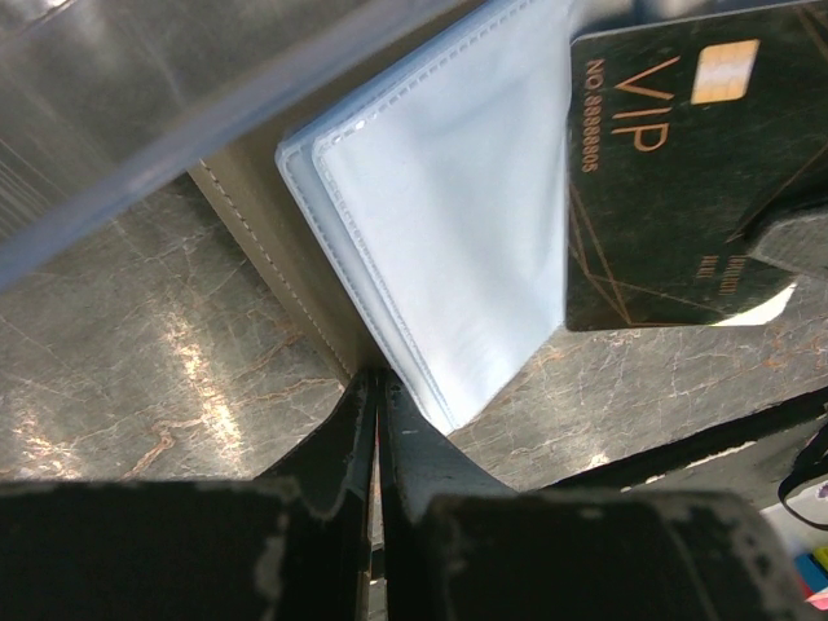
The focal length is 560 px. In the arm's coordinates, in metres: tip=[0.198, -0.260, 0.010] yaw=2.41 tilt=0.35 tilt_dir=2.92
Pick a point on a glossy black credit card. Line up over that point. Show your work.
Glossy black credit card: pixel (727, 104)
Spot straight below the gripper: (371, 368)
Gap right in the picture ≈ 0.063 m
Gap up in the picture ≈ 0.074 m
Picture right, in the arm's axes = (cos(yaw), sin(yaw)) = (cos(2.41), sin(2.41)) = (-0.744, 0.668)
Picture up, in the arm's axes = (-sin(yaw), cos(yaw)) = (-0.668, -0.744)
Move = gap right · picture right + gap up · picture up = 0.063 · (-0.744, 0.668) + 0.074 · (-0.668, -0.744) = (-0.096, -0.013) m
Goal = tip + move = (0.198, -0.260) + (-0.096, -0.013) = (0.102, -0.273) m
Distance to move = √((-0.096)² + (-0.013)²) = 0.097 m
Lined up before moving (within 0.02 m)? 0.097 ≥ 0.02, so no
